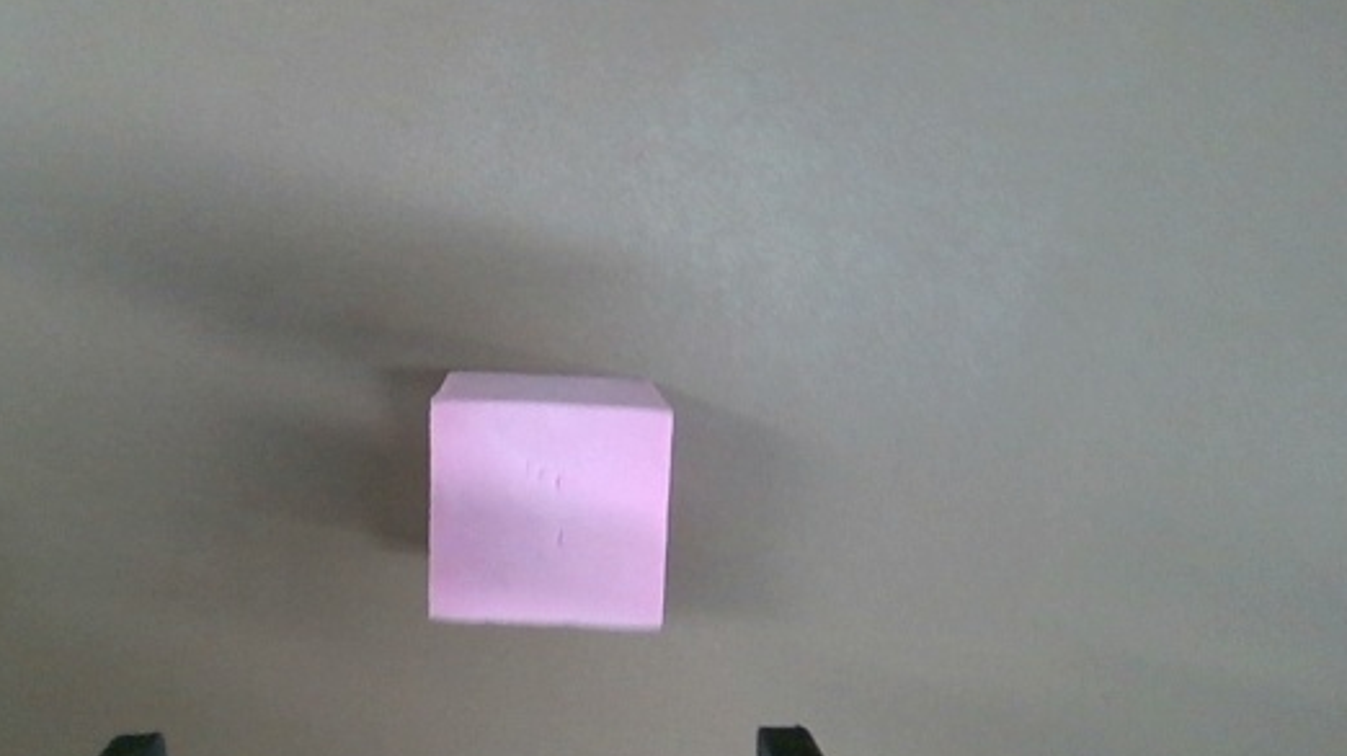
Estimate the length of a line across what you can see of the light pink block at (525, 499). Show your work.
Physical size ≈ 6.3 cm
Edges: (430, 496), (670, 506)
Size in pixels = √((670 − 430)² + (506 − 496)²) = 240 px
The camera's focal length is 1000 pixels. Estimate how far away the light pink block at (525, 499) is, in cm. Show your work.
Depth = focal length × physical size / size in pixels = 1000 × 6.3 / 240 = 26.2 cm
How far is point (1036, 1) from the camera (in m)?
0.30
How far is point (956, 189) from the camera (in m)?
0.31
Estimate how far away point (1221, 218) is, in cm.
30.7
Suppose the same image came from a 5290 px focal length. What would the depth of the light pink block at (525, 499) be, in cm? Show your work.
Depth = focal length × physical size / size in pixels = 5290 × 6.3 / 240 = 138.9 cm
